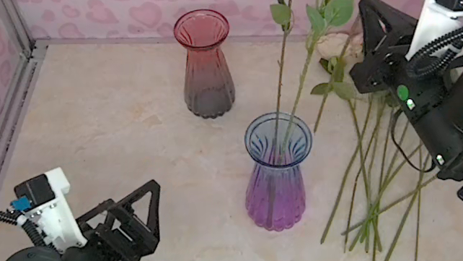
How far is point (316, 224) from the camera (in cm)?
94.6
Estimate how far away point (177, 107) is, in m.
1.12
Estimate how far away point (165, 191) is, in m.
1.00
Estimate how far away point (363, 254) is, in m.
0.91
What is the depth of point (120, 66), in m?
1.19
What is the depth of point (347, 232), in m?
0.93
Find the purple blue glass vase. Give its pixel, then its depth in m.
(276, 143), 0.853 m
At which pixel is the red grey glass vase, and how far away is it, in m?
(203, 32), 0.995 m
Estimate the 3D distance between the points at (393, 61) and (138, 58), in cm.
80.9
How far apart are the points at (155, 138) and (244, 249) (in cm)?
29.3
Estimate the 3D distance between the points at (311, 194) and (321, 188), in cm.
2.0
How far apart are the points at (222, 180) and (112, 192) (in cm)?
20.3
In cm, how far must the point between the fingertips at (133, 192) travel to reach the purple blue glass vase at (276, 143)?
25.7
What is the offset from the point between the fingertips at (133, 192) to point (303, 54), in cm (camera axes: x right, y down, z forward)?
22.3, -18.0, 9.6
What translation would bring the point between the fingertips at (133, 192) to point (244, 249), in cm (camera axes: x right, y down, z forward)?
13.5, 14.3, 23.8
